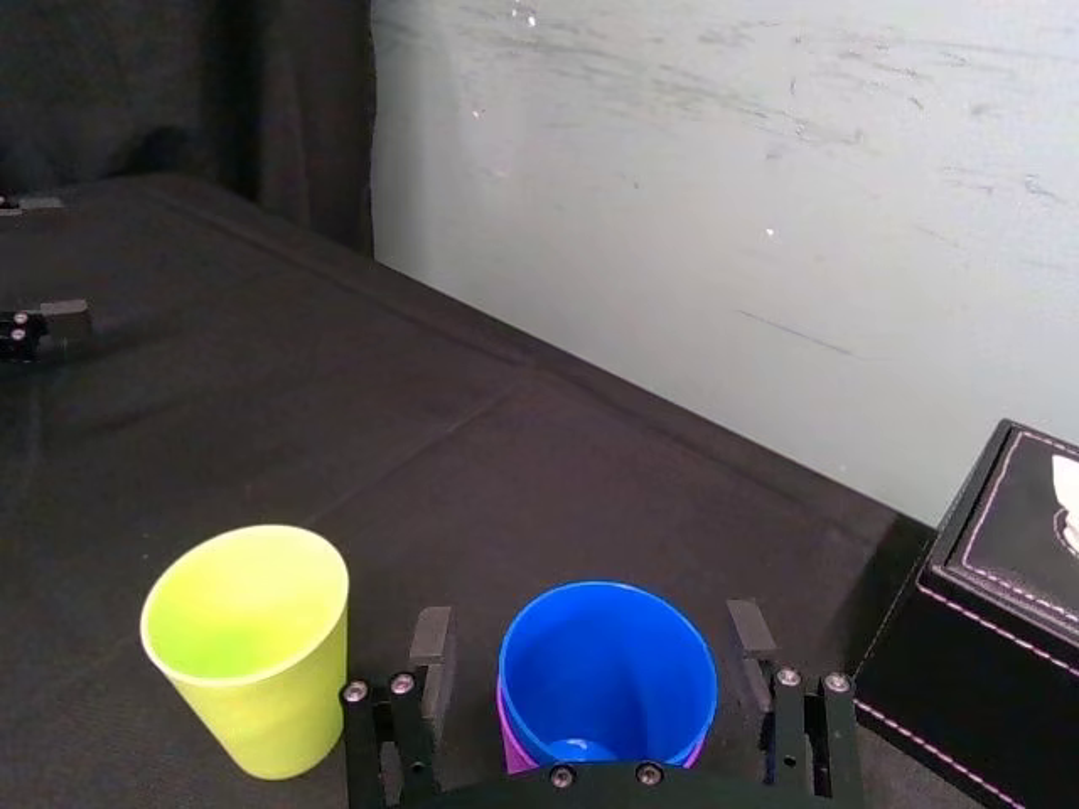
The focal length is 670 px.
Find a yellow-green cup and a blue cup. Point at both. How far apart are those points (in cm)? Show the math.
Yellow-green cup: pixel (241, 624), depth ~ 25.4 cm
Blue cup: pixel (609, 678), depth ~ 24.9 cm
Difference across the image ~ 14.2 cm
Depth difference = 25.4 - 24.9 = 0.5 cm
Straight-line distance = sqrt(difference across the image**2 + depth difference**2) = sqrt(14.2**2 + 0.5**2) = 14.2 cm
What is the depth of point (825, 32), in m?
0.535
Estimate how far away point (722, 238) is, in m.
0.672
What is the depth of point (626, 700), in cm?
24.9
